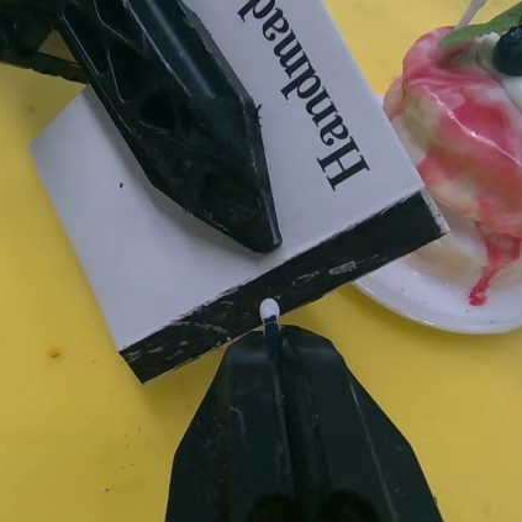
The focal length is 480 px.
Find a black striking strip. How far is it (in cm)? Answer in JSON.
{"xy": [404, 227], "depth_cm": 9.8}
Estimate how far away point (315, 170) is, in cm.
10.1
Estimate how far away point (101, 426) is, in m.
0.139
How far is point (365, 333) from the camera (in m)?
0.175
